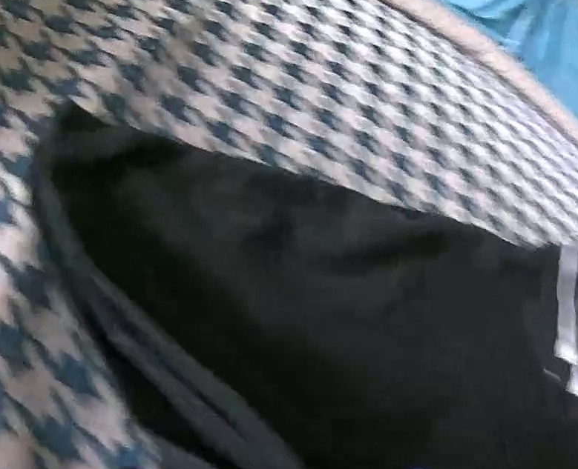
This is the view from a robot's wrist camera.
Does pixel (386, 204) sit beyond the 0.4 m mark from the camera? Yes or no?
no

